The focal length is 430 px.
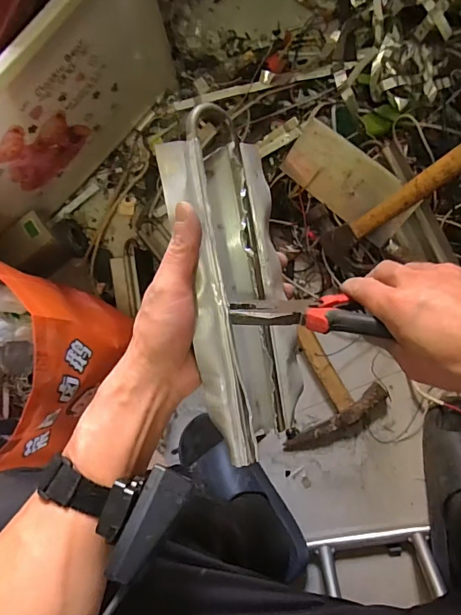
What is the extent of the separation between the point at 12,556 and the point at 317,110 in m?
0.717

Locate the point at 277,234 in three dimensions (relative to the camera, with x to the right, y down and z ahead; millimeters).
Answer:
(81, -126, 745)

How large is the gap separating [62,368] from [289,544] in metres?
0.413

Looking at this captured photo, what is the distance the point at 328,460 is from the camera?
2.279 ft

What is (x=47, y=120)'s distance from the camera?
0.621 meters

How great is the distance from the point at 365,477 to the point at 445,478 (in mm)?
119

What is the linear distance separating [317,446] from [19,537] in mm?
509

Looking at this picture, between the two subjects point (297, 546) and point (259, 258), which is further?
point (297, 546)

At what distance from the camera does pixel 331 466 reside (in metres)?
0.694

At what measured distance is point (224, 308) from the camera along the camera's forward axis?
0.333 metres

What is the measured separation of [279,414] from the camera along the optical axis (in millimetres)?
398

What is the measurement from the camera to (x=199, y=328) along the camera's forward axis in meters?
0.331

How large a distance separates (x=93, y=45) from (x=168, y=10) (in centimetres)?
32.0

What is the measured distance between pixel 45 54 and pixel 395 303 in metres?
0.521

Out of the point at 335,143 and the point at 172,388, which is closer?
the point at 172,388

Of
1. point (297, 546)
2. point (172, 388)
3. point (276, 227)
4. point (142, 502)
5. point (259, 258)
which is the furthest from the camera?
point (276, 227)

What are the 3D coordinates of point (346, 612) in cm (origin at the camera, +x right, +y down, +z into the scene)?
(9.5, 25.0, 35.6)

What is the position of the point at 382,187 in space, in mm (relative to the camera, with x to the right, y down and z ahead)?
(233, -184, 662)

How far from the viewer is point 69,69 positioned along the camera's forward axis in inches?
23.09

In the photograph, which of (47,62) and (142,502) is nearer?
(142,502)

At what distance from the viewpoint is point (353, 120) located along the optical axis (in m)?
0.718

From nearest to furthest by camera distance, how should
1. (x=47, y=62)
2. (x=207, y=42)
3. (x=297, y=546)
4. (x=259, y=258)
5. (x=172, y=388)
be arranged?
(x=172, y=388)
(x=259, y=258)
(x=47, y=62)
(x=297, y=546)
(x=207, y=42)

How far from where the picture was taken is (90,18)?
56.7cm
